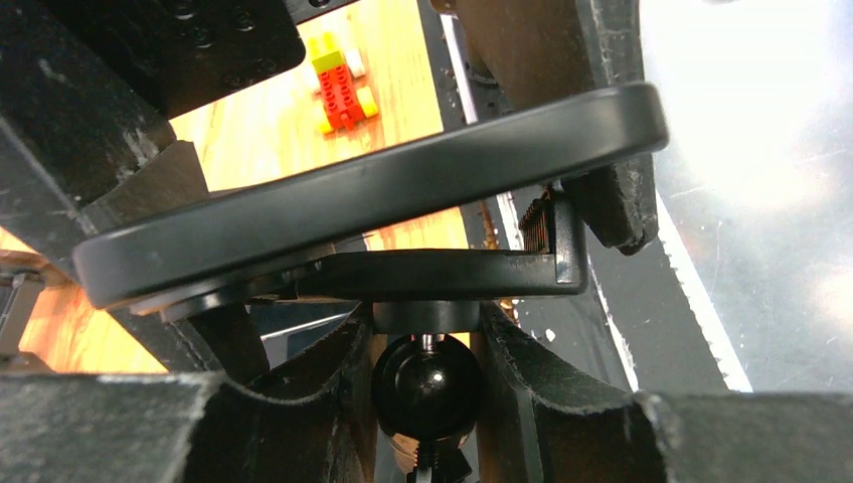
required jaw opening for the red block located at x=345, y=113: 3 centimetres
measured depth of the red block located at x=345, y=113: 42 centimetres
